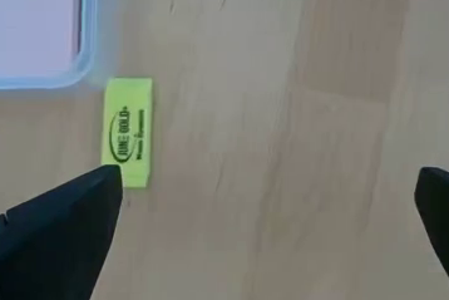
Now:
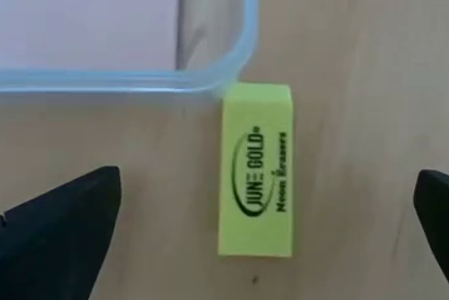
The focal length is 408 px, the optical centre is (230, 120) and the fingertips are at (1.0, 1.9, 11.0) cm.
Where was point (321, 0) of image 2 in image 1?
[175, 19]
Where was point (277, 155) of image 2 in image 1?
[138, 124]
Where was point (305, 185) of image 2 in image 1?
[158, 144]
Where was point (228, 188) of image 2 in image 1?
[107, 145]
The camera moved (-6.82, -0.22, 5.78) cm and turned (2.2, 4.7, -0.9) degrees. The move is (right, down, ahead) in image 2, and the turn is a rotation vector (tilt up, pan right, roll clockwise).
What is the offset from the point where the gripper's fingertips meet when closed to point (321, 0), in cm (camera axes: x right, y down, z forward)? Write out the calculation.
In image 1: (175, 19)
Lens distortion: small
Corrected for the turn = (175, 19) rotated by (-2.2, -4.7, 0.9) degrees = (143, 33)
Disparity in x = 143 - 321 = -178 px
Pixels from centre = 143 - 230 = -87 px
Depth = (focal length × move right - pixels from centre × move ahead) / disparity = (408 × (-6.82) - (-87) × 5.78) / (-178) = (-2782.56 - (-502.86)) / (-178) = -2279.7 / (-178) = 12.8 cm
Right of the camera = (x - centre x) × depth / focal length = (321 - 230) × 12.8 / 408 = 2.9 cm
Down from the camera = (y - centre y) × depth / focal length = (0 - 120) × 12.8 / 408 = -3.8 cm
Offset = (right, down, depth) - fingertips = (2.9, -3.8, 12.8) - (1.0, 1.9, 11.0) = (1.9, -5.7, 1.8) cm
Between the fingers? no
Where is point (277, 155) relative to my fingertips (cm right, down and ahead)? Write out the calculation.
In image 1: (138, 124)
Lens distortion: small
Corrected for the turn = (138, 124) rotated by (-2.2, -4.7, 0.9) degrees = (102, 138)
Disparity in x = 102 - 277 = -175 px
Pixels from centre = 102 - 230 = -128 px
Depth = (focal length × move right - pixels from centre × move ahead) / disparity = (408 × (-6.82) - (-128) × 5.78) / (-175) = (-2782.56 - (-739.84)) / (-175) = -2042.72 / (-175) = 11.7 cm
Right of the camera = (x - centre x) × depth / focal length = (277 - 230) × 11.7 / 408 = 1.3 cm
Down from the camera = (y - centre y) × depth / focal length = (155 - 120) × 11.7 / 408 = 1.0 cm
Offset = (right, down, depth) - fingertips = (1.3, 1.0, 11.7) - (1.0, 1.9, 11.0) = (0.3, -0.9, 0.7) cm
Between the fingers? maybe
